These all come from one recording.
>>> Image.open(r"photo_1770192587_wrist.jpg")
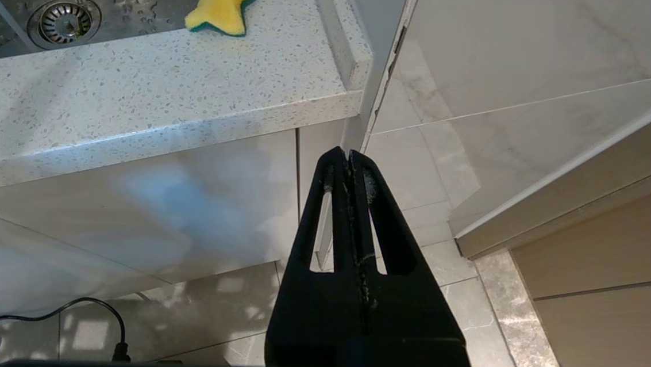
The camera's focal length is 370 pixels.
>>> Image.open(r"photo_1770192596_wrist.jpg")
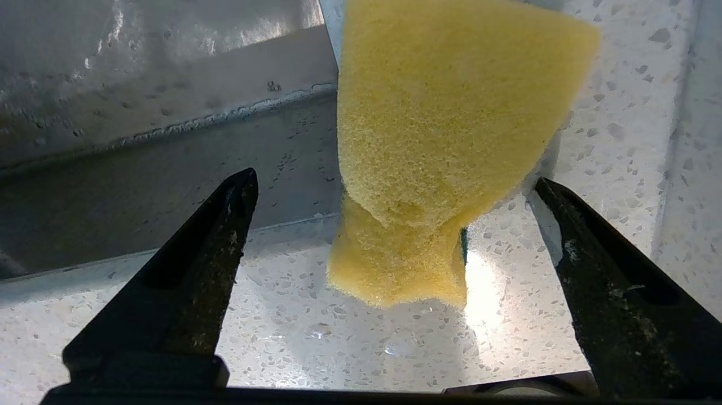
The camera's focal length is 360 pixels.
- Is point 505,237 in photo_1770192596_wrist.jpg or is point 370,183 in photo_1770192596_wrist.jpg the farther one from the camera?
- point 505,237 in photo_1770192596_wrist.jpg
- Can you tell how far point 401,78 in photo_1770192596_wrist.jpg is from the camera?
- approximately 10.5 cm
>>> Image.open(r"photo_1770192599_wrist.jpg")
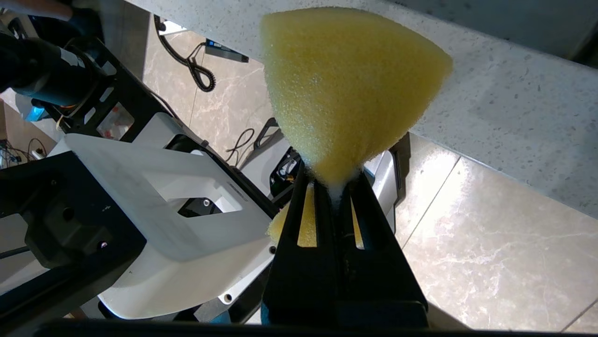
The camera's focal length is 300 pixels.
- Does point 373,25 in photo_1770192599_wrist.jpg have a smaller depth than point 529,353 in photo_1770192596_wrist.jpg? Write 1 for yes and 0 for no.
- 1
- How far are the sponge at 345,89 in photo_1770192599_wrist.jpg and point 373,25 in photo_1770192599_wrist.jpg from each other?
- approximately 2.1 cm
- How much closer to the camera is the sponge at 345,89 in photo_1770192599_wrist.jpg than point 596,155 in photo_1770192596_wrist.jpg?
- 3.4 cm
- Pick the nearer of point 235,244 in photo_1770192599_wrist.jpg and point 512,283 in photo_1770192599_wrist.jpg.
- point 235,244 in photo_1770192599_wrist.jpg
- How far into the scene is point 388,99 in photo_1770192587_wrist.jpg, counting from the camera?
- approximately 30.2 cm
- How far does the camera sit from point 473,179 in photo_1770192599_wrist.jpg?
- approximately 111.5 cm
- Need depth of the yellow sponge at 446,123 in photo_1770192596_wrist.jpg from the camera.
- approximately 10.7 cm
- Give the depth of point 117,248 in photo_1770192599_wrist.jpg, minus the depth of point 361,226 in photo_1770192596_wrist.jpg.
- 7.1 cm
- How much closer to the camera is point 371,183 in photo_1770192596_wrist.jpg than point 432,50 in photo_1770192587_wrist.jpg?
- 14.0 cm
